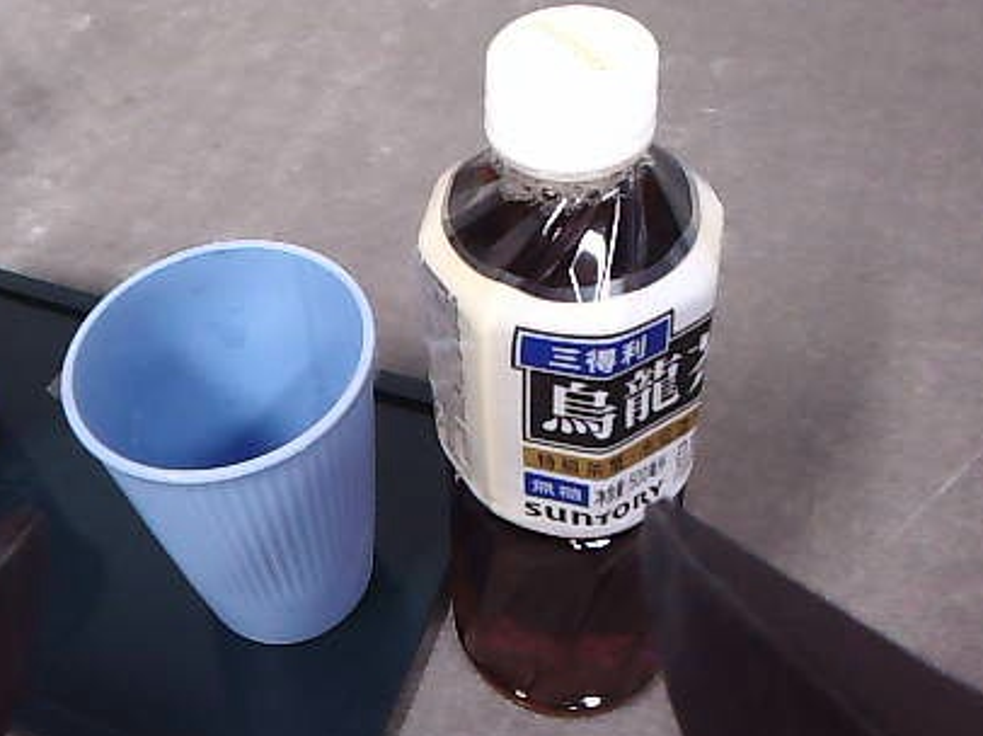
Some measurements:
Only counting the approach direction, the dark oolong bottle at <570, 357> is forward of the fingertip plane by 8.3 centimeters.
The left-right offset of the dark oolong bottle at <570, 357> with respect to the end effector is 4.2 centimeters right.
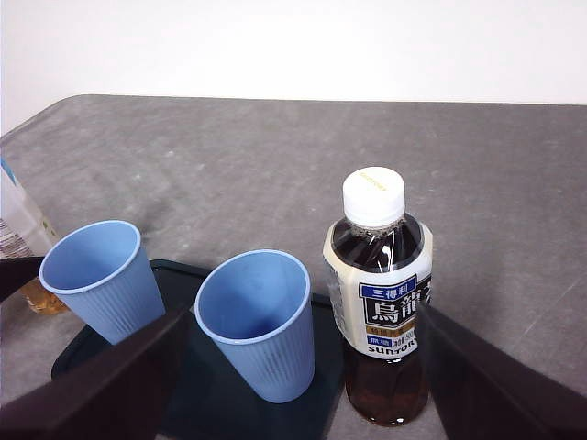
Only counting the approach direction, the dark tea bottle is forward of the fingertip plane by 8.1 centimeters.
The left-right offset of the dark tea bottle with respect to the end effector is 4.1 centimeters right.
